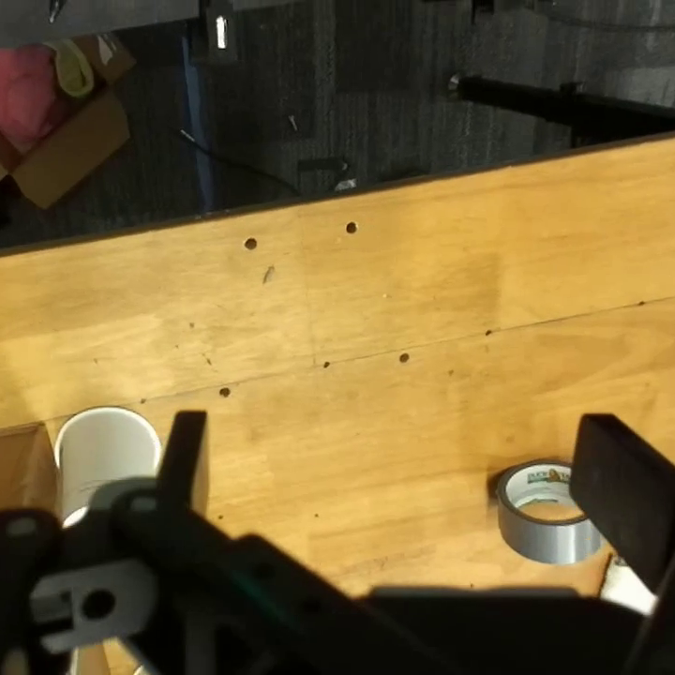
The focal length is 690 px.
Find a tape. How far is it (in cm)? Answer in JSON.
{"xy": [549, 540], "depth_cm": 62.7}
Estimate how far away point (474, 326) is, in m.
0.602
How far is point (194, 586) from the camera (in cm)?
9.2
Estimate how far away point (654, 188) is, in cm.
56.9
